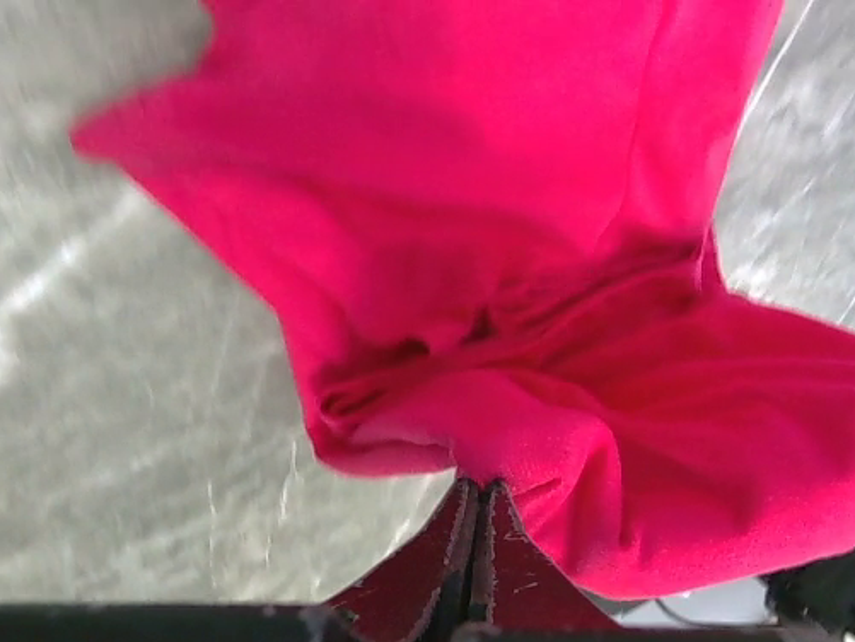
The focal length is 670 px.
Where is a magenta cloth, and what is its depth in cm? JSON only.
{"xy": [461, 192], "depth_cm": 21.9}
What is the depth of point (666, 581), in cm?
16.6
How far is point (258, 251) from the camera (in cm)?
19.7
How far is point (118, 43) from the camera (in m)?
0.156
